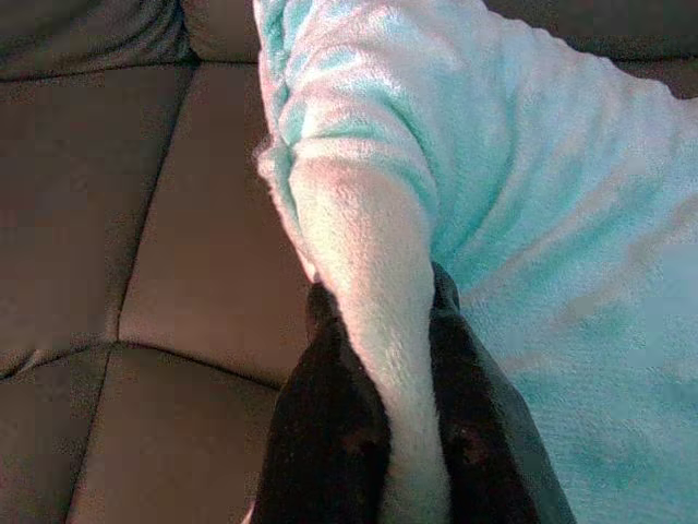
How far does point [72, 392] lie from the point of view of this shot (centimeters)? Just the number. 26.5
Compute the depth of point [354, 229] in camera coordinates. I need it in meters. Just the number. 0.067
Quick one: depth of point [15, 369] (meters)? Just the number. 0.277
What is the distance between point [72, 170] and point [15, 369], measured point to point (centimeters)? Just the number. 15.8
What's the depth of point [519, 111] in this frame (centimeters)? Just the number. 12.8
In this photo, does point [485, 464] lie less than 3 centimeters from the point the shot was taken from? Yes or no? no
